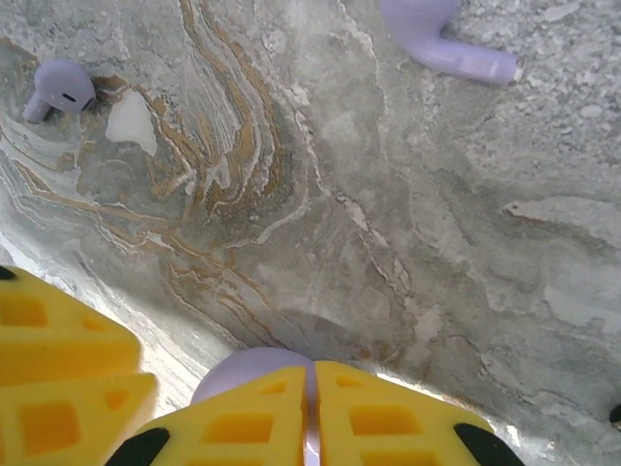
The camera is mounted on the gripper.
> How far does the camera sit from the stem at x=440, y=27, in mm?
83 millimeters.
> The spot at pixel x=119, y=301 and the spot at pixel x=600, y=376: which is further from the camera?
The spot at pixel x=119, y=301.
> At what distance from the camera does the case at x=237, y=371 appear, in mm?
107 millimeters.
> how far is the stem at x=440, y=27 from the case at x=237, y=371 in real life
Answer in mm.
94 millimeters.
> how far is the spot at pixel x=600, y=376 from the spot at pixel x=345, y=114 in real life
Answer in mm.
81 millimeters.
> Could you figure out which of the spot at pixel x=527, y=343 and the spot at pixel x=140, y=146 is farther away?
The spot at pixel x=140, y=146.
